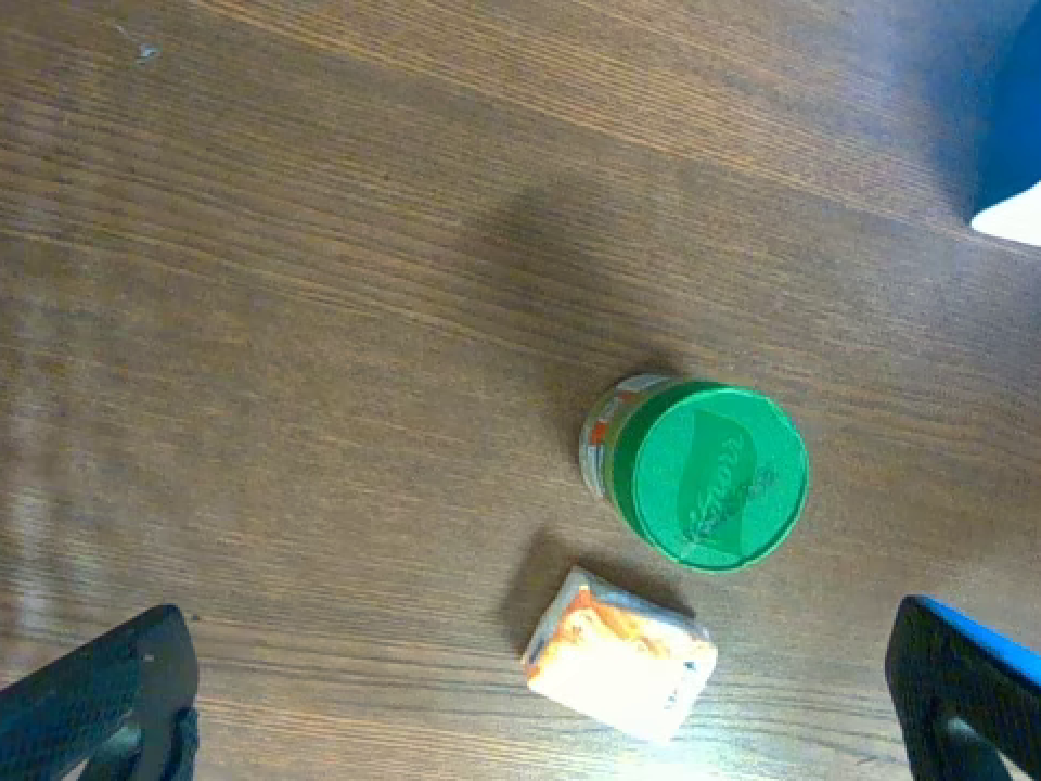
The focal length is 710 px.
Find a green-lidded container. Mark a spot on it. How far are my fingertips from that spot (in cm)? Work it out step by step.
Where the fingertips would meet: at (539, 640), depth ≈ 9.5 cm
Green-lidded container: at (690, 447), depth ≈ 24.1 cm
Ahead = object depth − fingertip depth = 24.1 − 9.5 = 14.6 cm
Right of the fingertips ≈ 5.0 cm
Down from the fingertips ≈ -1.4 cm
Straight-line distance = √(ahead² + right² + down²) = √(14.6² + 5.0² + (-1.4)²) = 15.5 cm
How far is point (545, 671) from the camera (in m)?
0.300
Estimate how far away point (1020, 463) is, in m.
0.363
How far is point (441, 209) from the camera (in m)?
0.303
